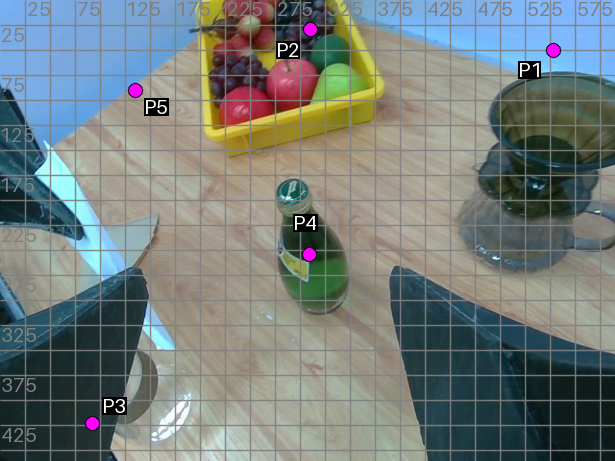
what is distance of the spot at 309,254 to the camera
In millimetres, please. 360
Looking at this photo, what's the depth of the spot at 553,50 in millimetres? 591
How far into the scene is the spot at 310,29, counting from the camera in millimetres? 654
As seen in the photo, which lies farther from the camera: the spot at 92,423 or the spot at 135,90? spot at 135,90
